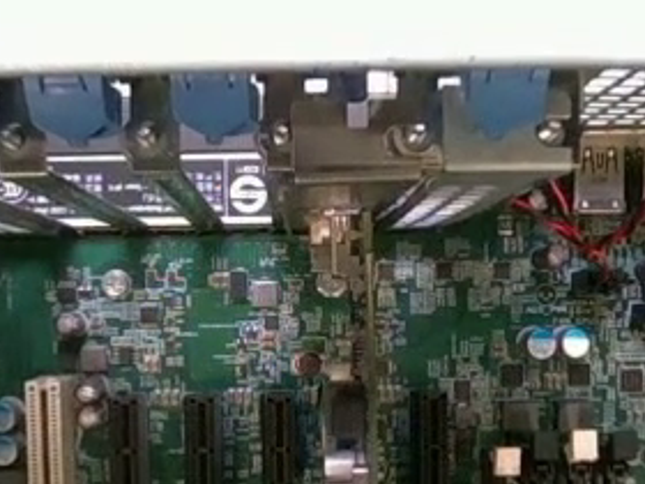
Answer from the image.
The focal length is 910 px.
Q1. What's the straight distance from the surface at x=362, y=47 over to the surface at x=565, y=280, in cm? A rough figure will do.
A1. About 17 cm.

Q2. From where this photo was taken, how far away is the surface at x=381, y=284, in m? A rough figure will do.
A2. About 0.25 m.

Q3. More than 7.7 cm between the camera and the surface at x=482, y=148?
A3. Yes.

